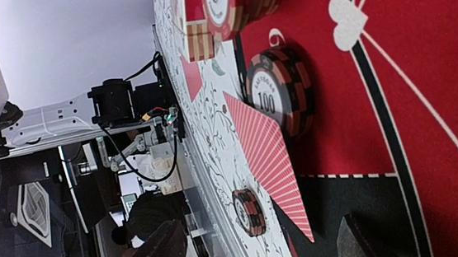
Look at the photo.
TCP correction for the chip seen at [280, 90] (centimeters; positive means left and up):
(-0.7, 4.4)
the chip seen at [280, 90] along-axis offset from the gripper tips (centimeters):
2.9
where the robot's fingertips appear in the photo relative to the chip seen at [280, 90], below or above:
below
